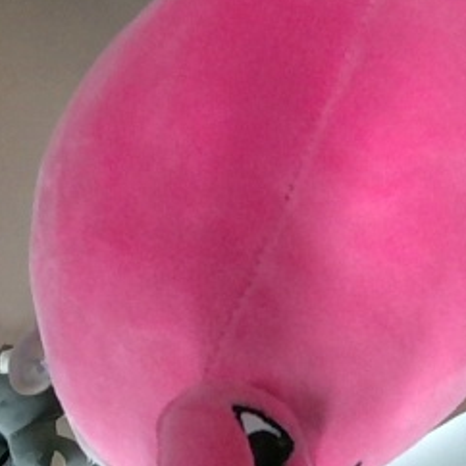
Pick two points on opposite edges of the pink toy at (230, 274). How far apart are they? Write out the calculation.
True size ≈ 12.3 cm
Opposite edges: (52, 143), (435, 424)
Size in the image = sqrt((435 - 52)^2 + (424 - 143)^2) = 475 px
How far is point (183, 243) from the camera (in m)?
0.171
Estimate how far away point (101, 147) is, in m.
0.185
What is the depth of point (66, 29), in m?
0.562
